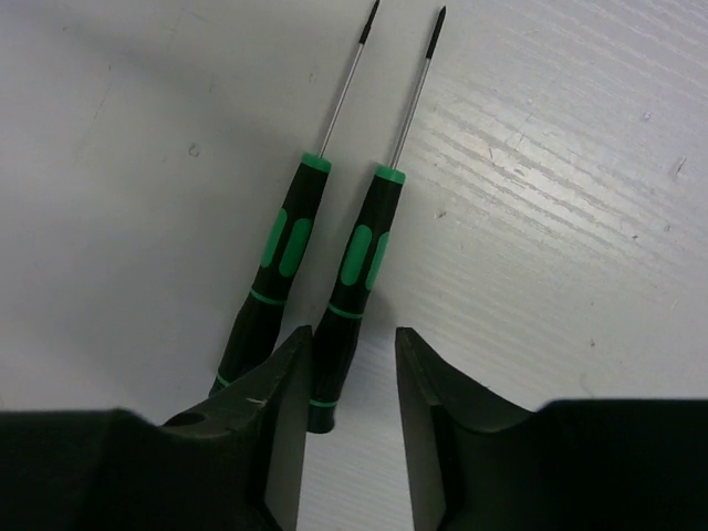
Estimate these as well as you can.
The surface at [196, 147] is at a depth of 6 inches.
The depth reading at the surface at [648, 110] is 5 inches.
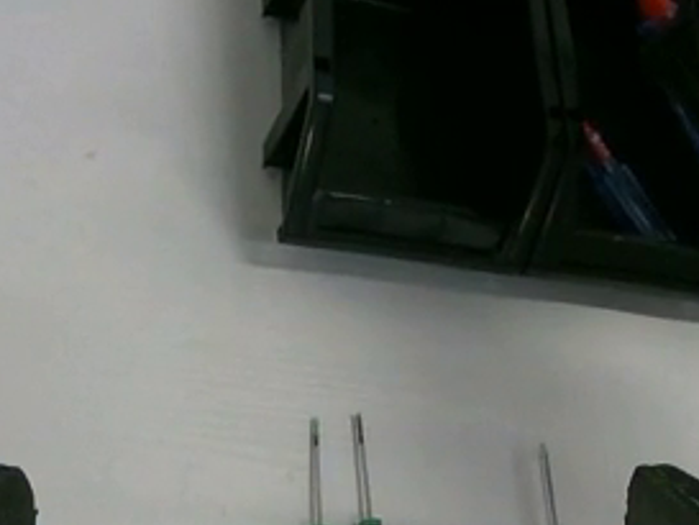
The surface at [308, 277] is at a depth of 18 inches.
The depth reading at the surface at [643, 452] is 19 inches.
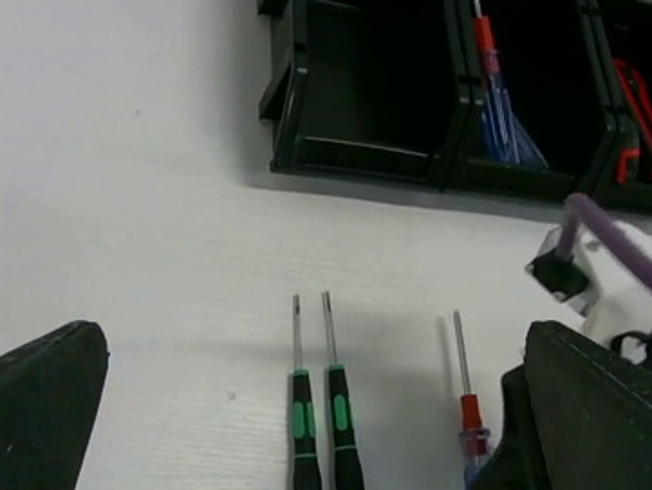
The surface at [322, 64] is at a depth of 20 inches.
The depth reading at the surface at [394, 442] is 17 inches.
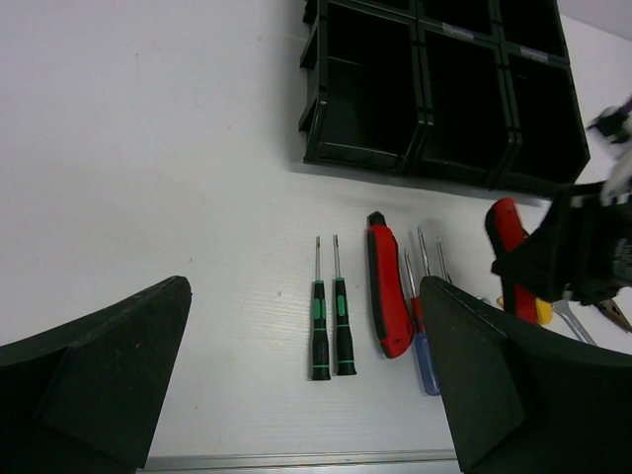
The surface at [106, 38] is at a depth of 16 inches.
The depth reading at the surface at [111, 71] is 15 inches.
